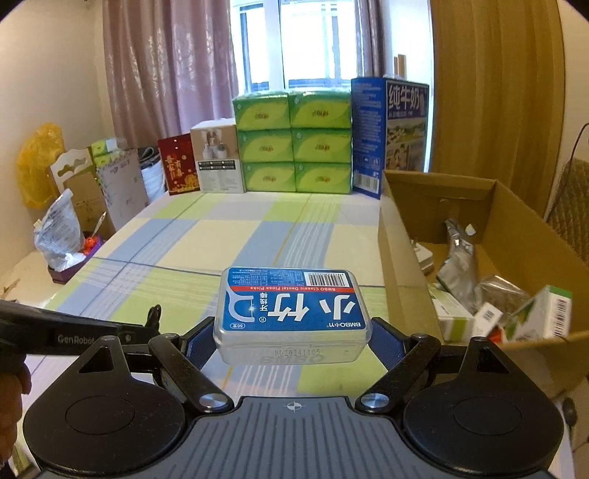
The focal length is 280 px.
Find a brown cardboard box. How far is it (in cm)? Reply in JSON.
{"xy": [518, 248], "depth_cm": 30.5}
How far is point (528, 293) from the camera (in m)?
0.28
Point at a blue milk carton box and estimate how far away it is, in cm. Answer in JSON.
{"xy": [389, 108], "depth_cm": 49.3}
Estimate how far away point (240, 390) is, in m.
0.25
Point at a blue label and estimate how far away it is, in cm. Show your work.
Position in the image: (262, 298)
Edge pixels: (224, 299), (358, 299)
Apparent size = 358 - 224 = 134 px
Real size ~ 6.7 cm
Depth = focal length * real size / apparent size = 280 * 6.7 / 134 = 14.0 cm
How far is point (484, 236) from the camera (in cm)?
41.5
